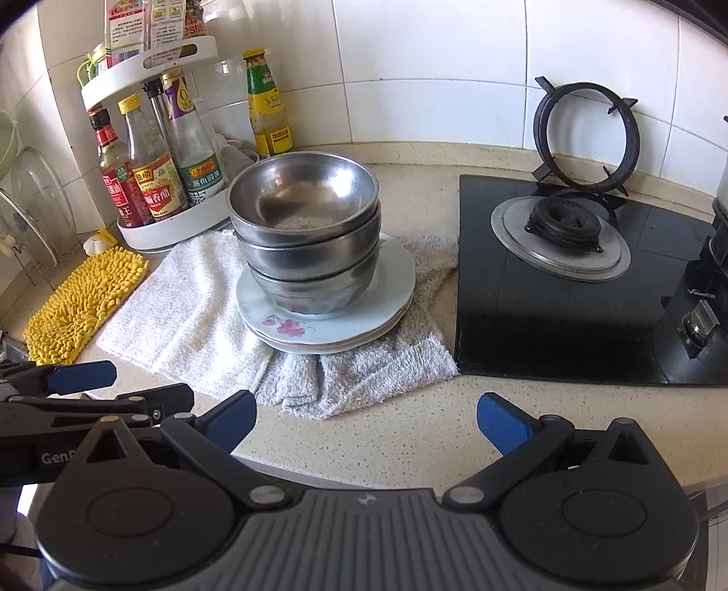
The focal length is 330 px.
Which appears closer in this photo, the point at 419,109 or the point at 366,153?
the point at 419,109

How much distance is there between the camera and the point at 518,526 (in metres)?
0.04

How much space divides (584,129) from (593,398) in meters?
0.52

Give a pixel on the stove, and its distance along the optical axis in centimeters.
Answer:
(568, 318), 29.6 centimeters

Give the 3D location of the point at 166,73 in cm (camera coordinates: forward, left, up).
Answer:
(32.3, 27.7, 33.9)

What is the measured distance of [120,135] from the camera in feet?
1.32

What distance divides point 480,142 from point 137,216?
0.61 m

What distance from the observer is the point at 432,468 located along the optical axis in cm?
22.3

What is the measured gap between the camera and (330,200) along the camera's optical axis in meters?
0.27

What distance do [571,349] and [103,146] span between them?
2.167ft

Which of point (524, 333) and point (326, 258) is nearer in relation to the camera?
point (326, 258)

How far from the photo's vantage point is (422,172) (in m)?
0.57

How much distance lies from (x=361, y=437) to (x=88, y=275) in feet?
1.85

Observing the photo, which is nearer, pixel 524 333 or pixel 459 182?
pixel 524 333

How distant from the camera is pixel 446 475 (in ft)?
0.71

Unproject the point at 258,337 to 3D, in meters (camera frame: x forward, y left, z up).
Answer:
(0.303, 0.098, -0.020)

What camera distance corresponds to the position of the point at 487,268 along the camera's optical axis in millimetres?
357

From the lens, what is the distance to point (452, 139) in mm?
560

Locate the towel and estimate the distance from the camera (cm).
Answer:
[191,309], 37.1 cm
